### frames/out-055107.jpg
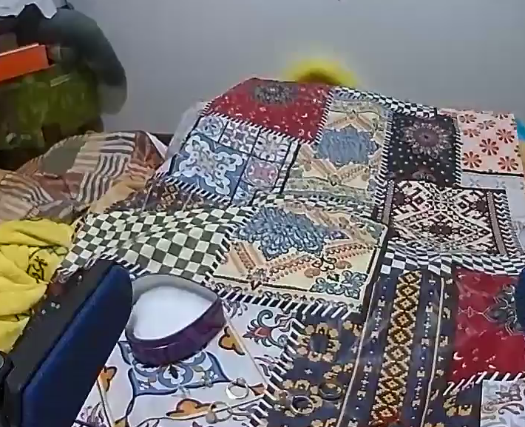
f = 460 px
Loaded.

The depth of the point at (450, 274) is 46.2 cm.
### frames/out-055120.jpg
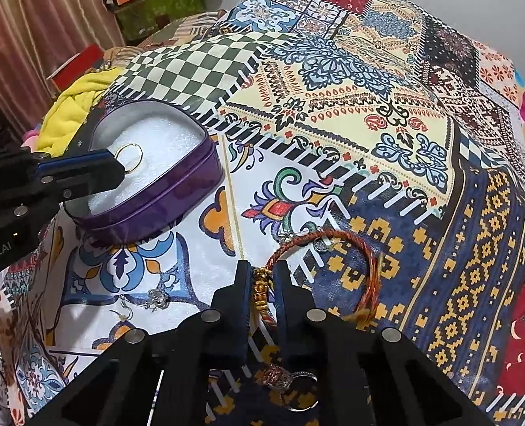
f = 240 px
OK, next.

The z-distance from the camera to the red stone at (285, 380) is 9.3 cm.
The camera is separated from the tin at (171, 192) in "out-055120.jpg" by 12.2 cm.
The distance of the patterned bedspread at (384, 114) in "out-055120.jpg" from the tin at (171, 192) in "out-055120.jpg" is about 14.2 cm.
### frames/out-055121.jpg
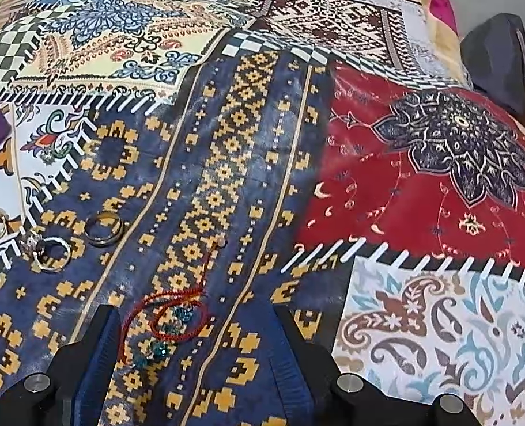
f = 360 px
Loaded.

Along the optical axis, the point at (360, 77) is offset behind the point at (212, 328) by 8.5 cm.
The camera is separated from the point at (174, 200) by 19.8 cm.
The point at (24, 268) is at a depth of 15.9 cm.
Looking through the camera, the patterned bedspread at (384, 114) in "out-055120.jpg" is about 13.9 cm away.
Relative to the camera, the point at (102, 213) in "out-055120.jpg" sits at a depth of 10.5 cm.
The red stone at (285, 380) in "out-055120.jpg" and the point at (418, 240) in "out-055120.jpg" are 9.9 cm apart.
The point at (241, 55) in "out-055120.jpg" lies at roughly 17.8 cm from the camera.
